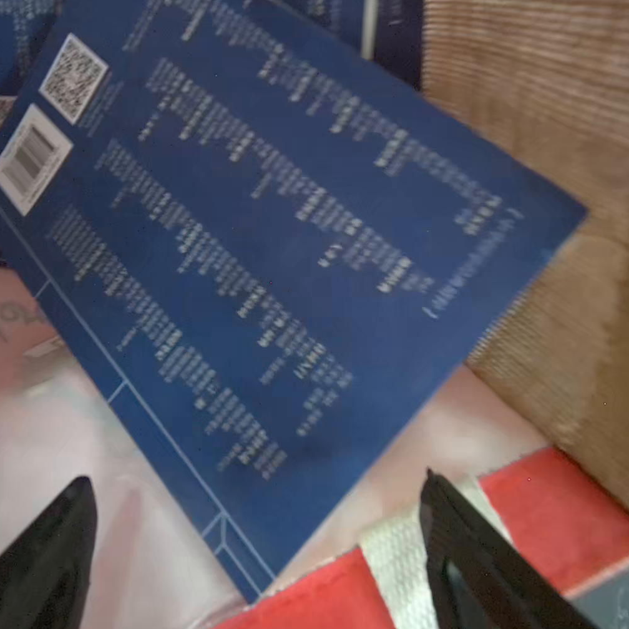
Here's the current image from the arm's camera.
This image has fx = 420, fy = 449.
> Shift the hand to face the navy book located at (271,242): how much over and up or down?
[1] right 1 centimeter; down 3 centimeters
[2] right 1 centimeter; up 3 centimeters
2
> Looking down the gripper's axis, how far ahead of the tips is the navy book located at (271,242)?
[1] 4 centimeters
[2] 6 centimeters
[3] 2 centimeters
2
